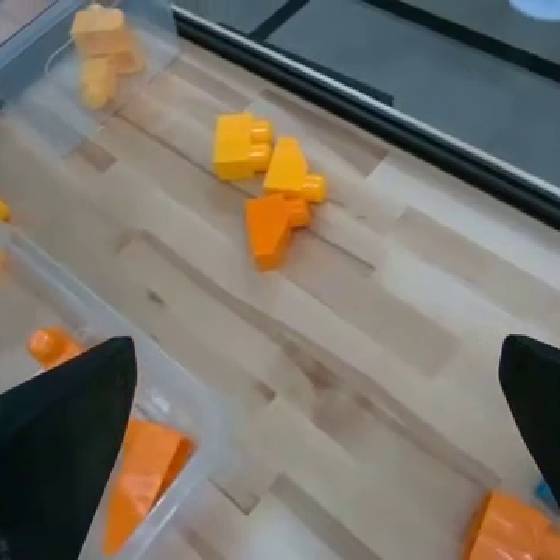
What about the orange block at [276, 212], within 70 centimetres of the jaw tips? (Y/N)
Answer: Y
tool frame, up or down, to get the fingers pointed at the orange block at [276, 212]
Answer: down
